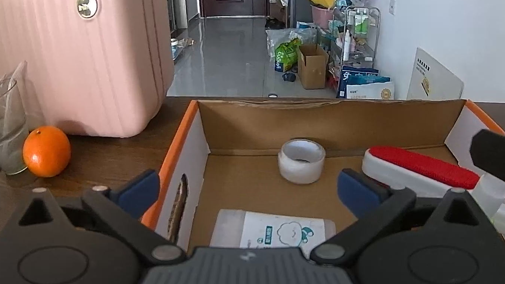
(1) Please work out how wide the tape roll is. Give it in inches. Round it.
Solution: 2 in
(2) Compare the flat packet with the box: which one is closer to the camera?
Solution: the flat packet
